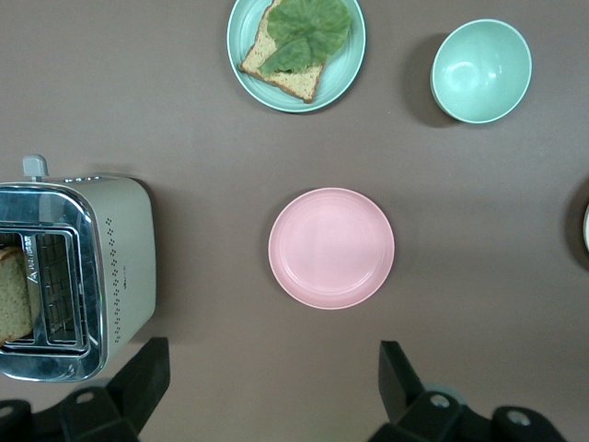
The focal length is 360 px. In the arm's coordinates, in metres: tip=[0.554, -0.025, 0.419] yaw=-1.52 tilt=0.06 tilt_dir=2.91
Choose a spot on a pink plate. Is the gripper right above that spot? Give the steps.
Pink plate: pixel (331, 248)
Where the gripper would land: (295, 225)
Offset right in the image ≈ 0.058 m
Offset up in the image ≈ -0.039 m
Image right, in the arm's axes = (cos(yaw), sin(yaw)) = (cos(-1.52), sin(-1.52)) = (0.051, -0.999)
Image up, in the arm's axes = (-sin(yaw), cos(yaw)) = (0.999, 0.051)
Move = offset right × image right + offset up × image up = 0.058 × (0.051, -0.999) + (-0.039) × (0.999, 0.051) = (-0.036, -0.060) m
Goal = tip + move = (0.554, -0.025) + (-0.036, -0.060) = (0.518, -0.085) m
Length of the move = √((-0.036)² + (-0.060)²) = 0.070 m
Lined up (within 0.02 m)? 0.070 ≥ 0.02, so no
